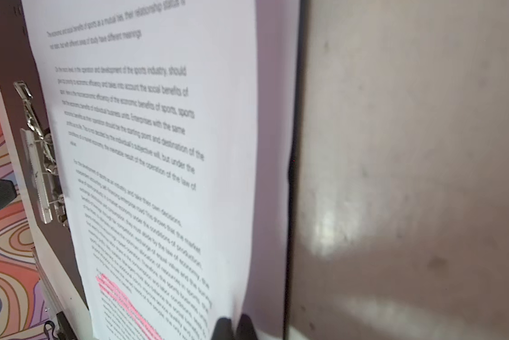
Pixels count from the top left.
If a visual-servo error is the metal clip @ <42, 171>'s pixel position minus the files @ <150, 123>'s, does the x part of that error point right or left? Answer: left
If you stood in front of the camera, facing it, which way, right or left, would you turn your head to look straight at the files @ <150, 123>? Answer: right
